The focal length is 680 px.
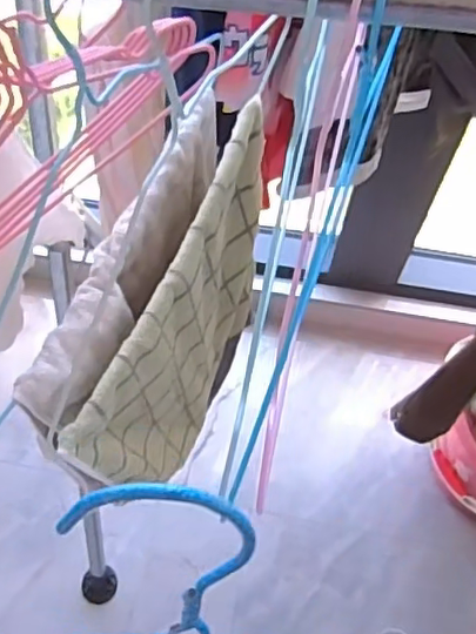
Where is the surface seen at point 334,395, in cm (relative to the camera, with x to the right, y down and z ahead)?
(22.0, 18.9, 160.4)

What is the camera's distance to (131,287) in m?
0.549

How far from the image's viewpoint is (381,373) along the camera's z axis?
1609 mm

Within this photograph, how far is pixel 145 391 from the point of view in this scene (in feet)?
1.734

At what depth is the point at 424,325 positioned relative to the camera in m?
1.612

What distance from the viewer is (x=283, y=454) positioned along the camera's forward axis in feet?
5.143

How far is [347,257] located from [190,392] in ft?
3.055

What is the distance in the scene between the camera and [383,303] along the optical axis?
5.279 ft

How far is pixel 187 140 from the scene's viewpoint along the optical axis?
0.544 m

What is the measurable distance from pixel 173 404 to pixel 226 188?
201 mm

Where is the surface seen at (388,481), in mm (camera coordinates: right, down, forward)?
(324, 367, 1499)

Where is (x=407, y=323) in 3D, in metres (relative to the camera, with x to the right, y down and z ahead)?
(0.387, 0.021, 1.615)

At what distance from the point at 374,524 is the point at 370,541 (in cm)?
4.0

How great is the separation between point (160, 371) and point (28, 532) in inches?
43.29

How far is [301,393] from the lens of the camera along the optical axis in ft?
5.247

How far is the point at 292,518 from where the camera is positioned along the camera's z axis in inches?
58.42
